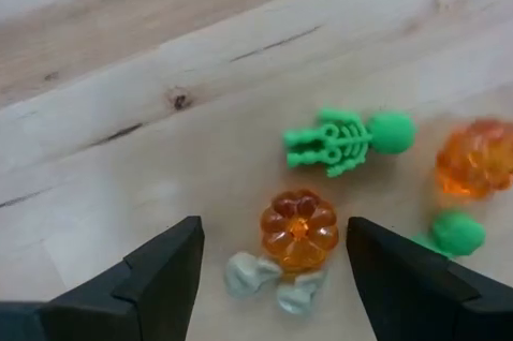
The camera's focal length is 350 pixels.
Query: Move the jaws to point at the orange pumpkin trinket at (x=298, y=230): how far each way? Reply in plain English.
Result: 0.2 inches to the right and 0.1 inches up to line up with the orange pumpkin trinket at (x=298, y=230).
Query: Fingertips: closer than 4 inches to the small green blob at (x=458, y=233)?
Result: yes
